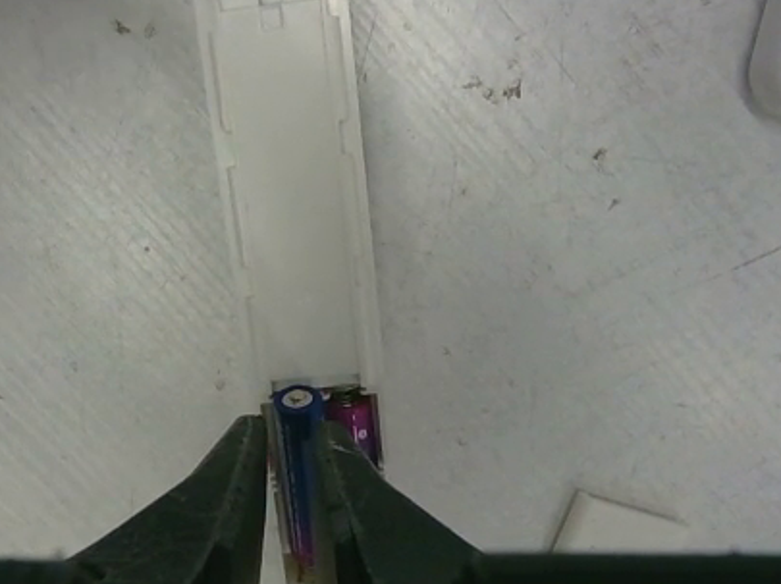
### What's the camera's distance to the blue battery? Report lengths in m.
0.153 m.

